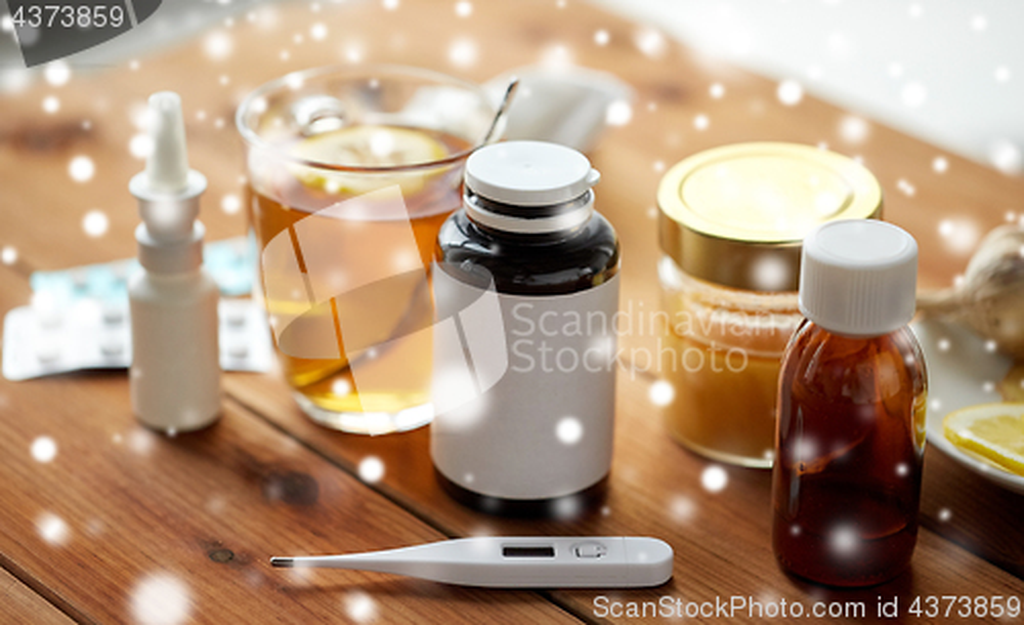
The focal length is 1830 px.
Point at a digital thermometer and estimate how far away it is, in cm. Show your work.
Position in the image: (517, 562)
Opposite edges: (271, 562), (668, 562)
Size in pixels = 668 − 271 = 397 px
True size ≈ 12.2 cm
Depth = focal length × true size ÷ size in pixels = 1830 × 12.2 ÷ 397 = 56.2 cm
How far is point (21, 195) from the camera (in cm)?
74.4
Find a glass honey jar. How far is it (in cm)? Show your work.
Position in the image: (740, 283)
Opposite edges: (699, 451), (777, 144)
Size in pixels = √((777 − 699)² + (451 − 144)²) = 317 px
True size ≈ 10.4 cm
Depth = focal length × true size ÷ size in pixels = 1830 × 10.4 ÷ 317 = 60.0 cm
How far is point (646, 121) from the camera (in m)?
0.81
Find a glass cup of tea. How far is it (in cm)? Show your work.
Position in the image: (355, 230)
Opposite edges: (347, 431), (363, 66)
Size in pixels = √((363 − 347)² + (431 − 66)²) = 365 px
True size ≈ 12.3 cm
Depth = focal length × true size ÷ size in pixels = 1830 × 12.3 ÷ 365 = 61.7 cm
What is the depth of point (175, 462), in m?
0.61
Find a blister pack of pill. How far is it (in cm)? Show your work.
Position in the image: (117, 275)
Opposite edges: (33, 287), (254, 263)
Size in pixels = √((254 − 33)² + (287 − 263)²) = 222 px
True size ≈ 8.5 cm
Depth = focal length × true size ÷ size in pixels = 1830 × 8.5 ÷ 222 = 70.1 cm
